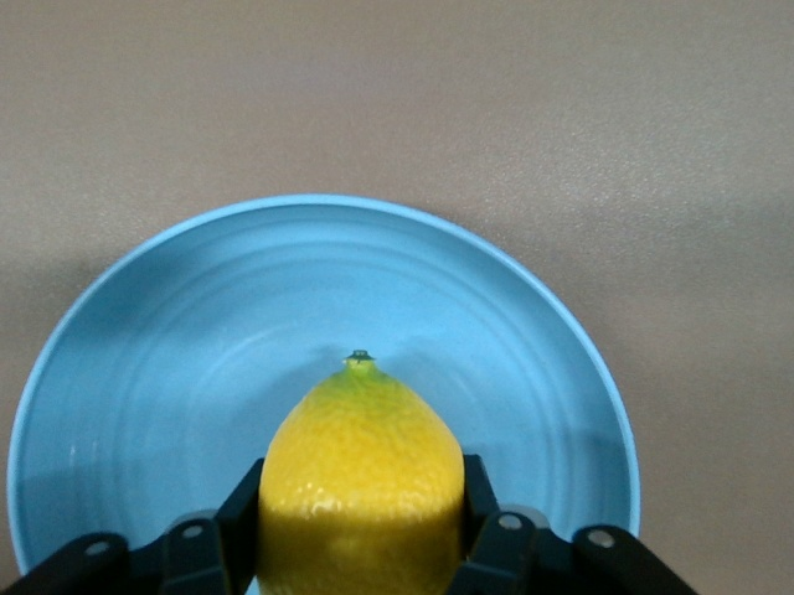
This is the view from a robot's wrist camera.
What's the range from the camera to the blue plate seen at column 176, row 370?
6.4 inches
